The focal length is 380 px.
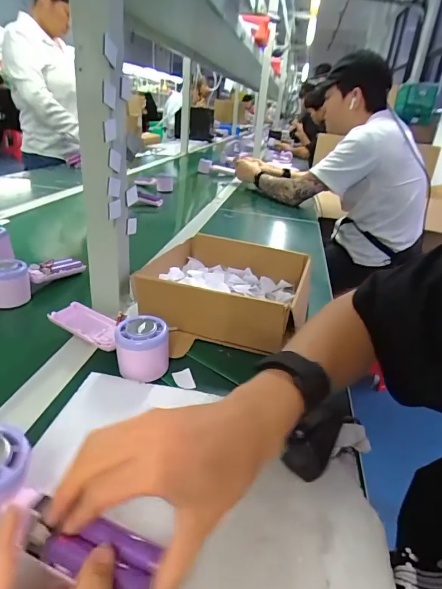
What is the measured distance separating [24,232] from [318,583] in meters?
1.679

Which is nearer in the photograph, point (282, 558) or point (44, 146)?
point (282, 558)

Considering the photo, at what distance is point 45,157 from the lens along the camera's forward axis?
1574 millimetres

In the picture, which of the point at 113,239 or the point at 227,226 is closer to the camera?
the point at 113,239

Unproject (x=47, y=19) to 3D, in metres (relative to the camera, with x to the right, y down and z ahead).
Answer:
(-0.690, -1.090, 1.523)

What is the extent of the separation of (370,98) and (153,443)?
1.442 m

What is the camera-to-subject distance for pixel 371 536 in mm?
276

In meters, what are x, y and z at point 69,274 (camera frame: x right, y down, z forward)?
(-0.246, -0.033, 0.626)

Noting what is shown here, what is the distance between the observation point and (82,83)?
395mm

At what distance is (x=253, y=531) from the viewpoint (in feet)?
0.898

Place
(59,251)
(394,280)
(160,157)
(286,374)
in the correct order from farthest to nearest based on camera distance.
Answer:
(160,157), (59,251), (394,280), (286,374)

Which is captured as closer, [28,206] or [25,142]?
[28,206]

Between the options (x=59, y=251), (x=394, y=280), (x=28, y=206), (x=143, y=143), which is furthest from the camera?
(x=143, y=143)

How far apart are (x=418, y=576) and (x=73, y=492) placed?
283mm

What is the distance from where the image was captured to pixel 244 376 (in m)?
0.440

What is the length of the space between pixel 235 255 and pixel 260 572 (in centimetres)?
46.4

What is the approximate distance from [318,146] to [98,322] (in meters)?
2.048

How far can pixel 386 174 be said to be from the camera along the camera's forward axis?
122.9cm

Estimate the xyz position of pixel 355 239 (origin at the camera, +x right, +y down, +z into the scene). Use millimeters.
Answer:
(485, -200, 1385)

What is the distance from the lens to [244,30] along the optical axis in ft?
5.060

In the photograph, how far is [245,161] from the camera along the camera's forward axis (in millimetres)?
1439

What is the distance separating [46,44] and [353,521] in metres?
1.805

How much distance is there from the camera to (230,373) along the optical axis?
442 mm
